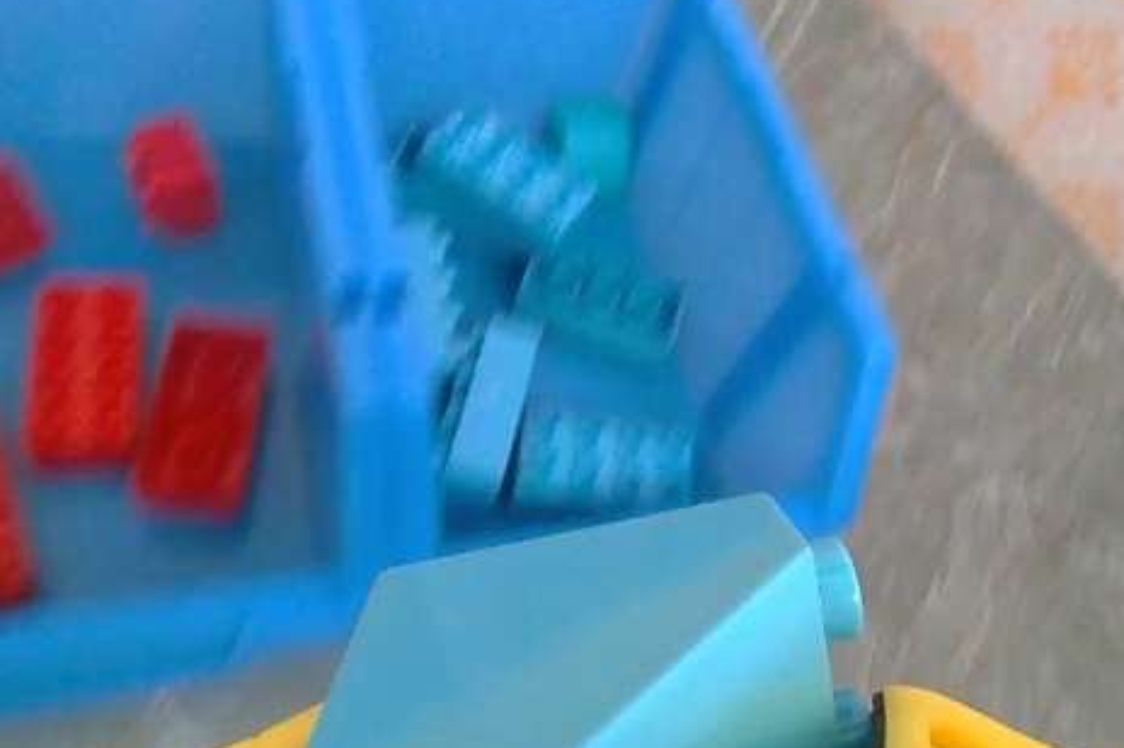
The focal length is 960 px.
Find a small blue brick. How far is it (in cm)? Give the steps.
Position in the image: (599, 301)
Edges: (523, 276), (677, 327)
Size in the image = √((677 - 523)² + (327 - 276)²) = 162 px
Real size ≈ 6.5 cm
Depth = focal length · real size / size in the image = 960 · 6.5 / 162 = 38.5 cm
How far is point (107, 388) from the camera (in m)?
0.304
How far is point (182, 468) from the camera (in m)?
0.297
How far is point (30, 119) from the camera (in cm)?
35.4
